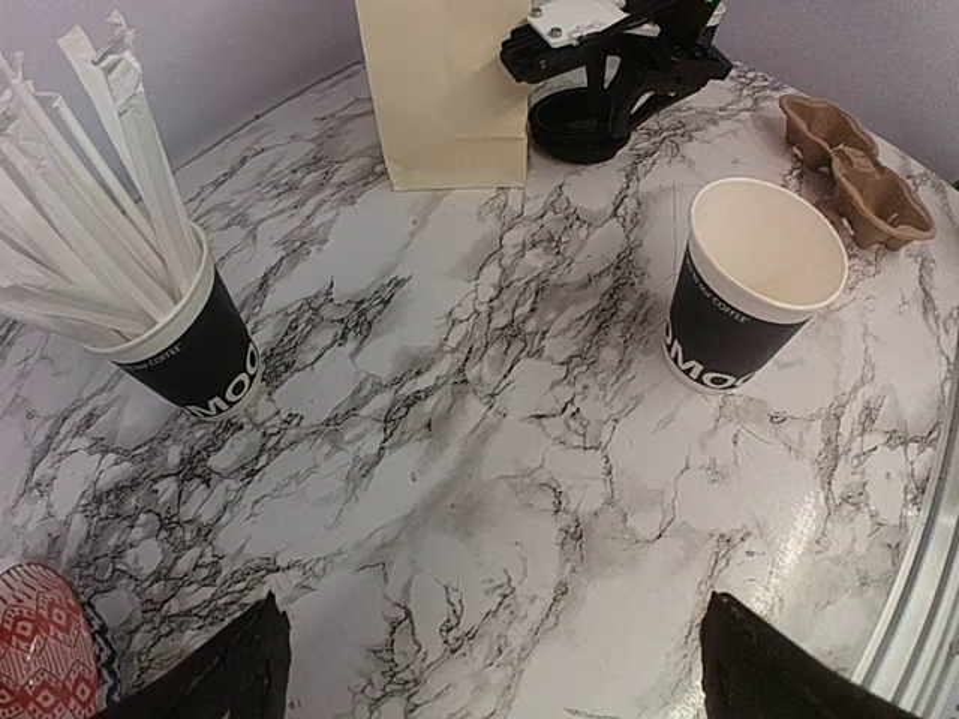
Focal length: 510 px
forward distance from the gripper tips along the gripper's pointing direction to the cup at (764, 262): 19.6 cm
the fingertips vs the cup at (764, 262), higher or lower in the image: Lower
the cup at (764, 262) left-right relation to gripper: Right
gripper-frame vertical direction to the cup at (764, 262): Up
